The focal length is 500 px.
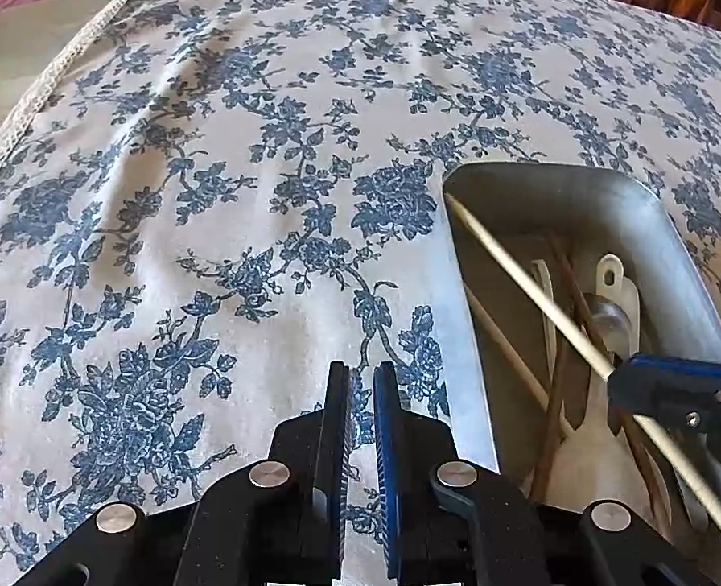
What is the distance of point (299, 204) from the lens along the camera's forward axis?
0.287 metres

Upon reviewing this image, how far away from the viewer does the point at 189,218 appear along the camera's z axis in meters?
0.275

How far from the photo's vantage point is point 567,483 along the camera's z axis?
0.528ft

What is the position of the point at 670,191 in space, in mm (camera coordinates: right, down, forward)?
(233, -72, 313)

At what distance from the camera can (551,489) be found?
16.1 cm

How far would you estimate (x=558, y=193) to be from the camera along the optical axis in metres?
0.247

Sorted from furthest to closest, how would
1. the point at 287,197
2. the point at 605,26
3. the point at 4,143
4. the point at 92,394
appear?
the point at 605,26 → the point at 4,143 → the point at 287,197 → the point at 92,394

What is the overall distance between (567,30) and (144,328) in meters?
0.533

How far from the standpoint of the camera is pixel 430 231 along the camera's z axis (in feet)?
0.912

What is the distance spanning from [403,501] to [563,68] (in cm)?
45.8

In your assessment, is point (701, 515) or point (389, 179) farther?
point (389, 179)

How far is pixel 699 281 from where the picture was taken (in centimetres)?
19.4

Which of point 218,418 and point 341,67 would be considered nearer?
point 218,418

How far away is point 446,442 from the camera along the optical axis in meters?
0.093

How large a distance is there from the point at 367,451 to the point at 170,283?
132mm

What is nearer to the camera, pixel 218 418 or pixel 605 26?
pixel 218 418

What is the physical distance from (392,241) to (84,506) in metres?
0.207

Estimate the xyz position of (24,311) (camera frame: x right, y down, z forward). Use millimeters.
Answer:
(-187, 14, 230)

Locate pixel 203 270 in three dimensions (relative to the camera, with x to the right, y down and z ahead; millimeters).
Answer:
(-83, -11, 254)

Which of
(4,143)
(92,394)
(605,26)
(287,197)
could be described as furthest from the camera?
(605,26)

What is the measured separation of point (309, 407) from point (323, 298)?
0.059 meters

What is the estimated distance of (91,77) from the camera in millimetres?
376

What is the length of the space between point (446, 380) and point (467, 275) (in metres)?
0.062
